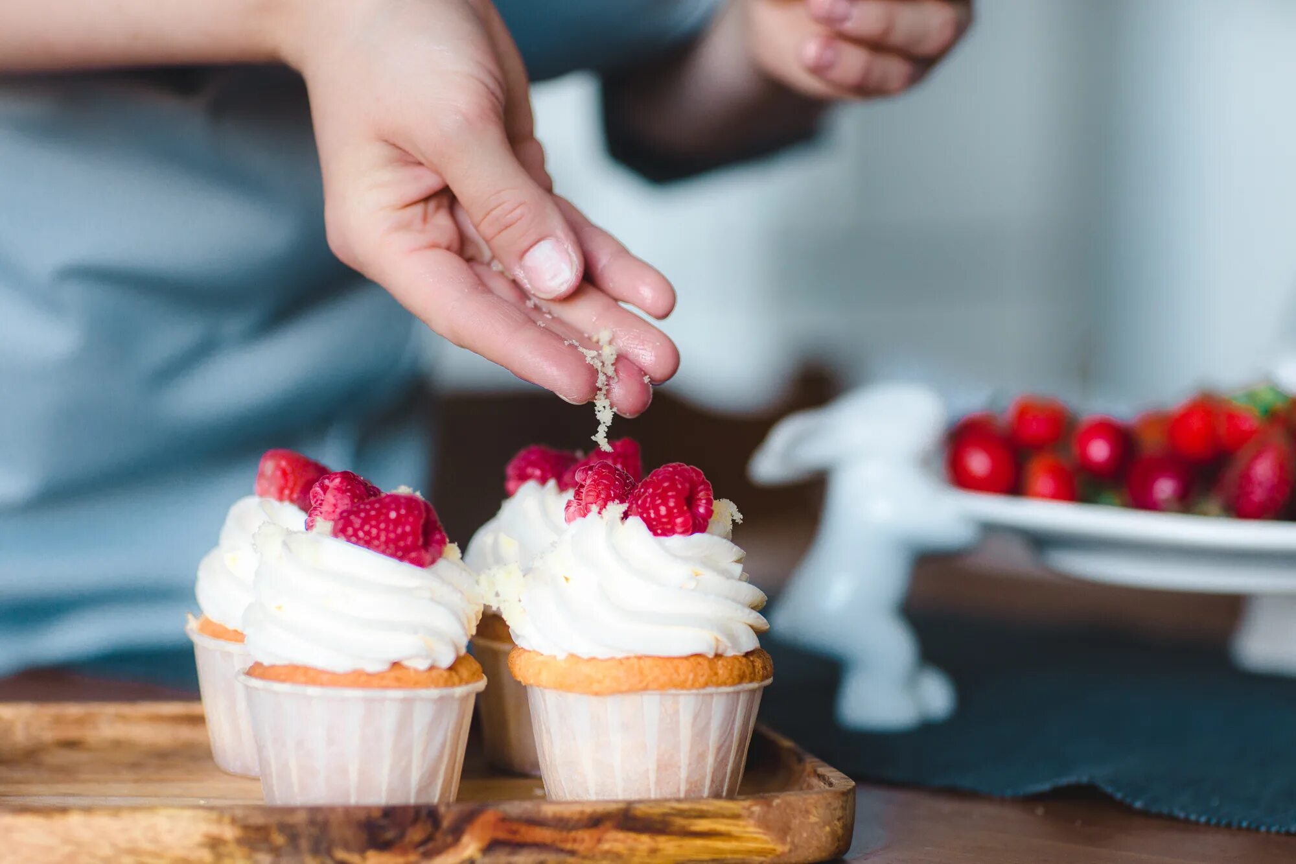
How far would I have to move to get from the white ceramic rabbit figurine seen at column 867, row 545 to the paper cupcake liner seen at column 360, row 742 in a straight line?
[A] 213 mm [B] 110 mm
A
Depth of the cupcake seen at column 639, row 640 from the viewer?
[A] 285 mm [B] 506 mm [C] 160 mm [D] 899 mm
B
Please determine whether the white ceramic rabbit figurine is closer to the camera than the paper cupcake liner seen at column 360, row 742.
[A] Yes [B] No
B
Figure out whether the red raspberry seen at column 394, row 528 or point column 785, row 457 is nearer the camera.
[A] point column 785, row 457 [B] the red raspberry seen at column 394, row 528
B
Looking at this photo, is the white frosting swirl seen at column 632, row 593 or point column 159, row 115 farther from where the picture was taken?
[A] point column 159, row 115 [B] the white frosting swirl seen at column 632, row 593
A
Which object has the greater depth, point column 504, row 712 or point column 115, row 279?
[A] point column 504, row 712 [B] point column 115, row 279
B
